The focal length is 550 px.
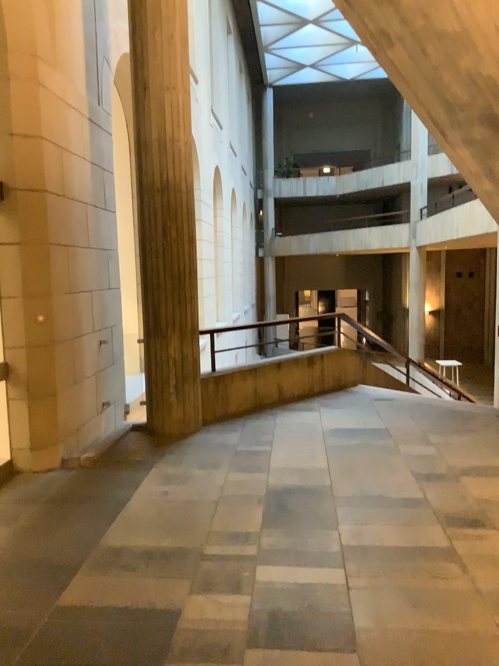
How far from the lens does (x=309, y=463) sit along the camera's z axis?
4.29m

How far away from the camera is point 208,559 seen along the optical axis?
2930 millimetres

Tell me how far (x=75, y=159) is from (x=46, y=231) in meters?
0.72

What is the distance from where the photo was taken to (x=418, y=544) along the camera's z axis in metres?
3.03

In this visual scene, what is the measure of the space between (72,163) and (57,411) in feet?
6.52

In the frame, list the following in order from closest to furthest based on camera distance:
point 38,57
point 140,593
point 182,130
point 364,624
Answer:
point 364,624 → point 140,593 → point 38,57 → point 182,130

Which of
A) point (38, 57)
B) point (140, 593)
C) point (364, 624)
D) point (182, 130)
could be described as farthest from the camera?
point (182, 130)

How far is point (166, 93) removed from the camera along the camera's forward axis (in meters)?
4.88

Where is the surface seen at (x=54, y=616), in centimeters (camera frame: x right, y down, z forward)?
(-86, 129, 245)

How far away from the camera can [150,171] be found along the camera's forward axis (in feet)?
16.2

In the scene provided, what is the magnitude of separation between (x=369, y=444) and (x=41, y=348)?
9.08 ft

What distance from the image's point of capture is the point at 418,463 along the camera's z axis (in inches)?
166

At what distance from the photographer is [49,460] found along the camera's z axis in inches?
169

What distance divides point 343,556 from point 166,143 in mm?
3674

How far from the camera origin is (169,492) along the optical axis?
3791mm

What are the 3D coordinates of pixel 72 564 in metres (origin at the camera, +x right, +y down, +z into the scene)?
(-0.92, 1.25, 2.89)

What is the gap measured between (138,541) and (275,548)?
2.56 feet

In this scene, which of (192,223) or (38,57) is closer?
(38,57)

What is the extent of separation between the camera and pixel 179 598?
2.59 metres

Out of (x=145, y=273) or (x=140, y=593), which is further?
(x=145, y=273)

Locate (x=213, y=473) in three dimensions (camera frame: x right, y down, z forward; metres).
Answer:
(-0.26, 1.10, 4.12)

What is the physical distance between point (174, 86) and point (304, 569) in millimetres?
4043

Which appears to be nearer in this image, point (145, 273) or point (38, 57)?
point (38, 57)
